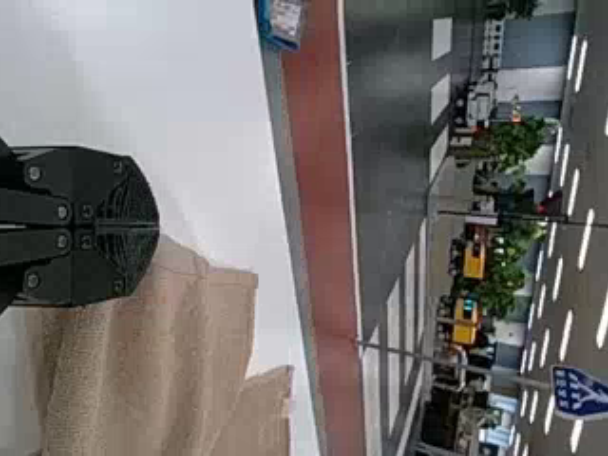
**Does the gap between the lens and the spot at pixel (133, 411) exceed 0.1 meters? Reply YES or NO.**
YES

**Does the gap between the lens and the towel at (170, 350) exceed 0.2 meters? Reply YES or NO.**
YES

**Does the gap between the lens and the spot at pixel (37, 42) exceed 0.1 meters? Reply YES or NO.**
YES

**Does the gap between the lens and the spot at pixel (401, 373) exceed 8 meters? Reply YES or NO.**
NO

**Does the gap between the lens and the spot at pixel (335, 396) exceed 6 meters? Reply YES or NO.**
NO

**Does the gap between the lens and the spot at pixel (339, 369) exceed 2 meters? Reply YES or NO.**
YES

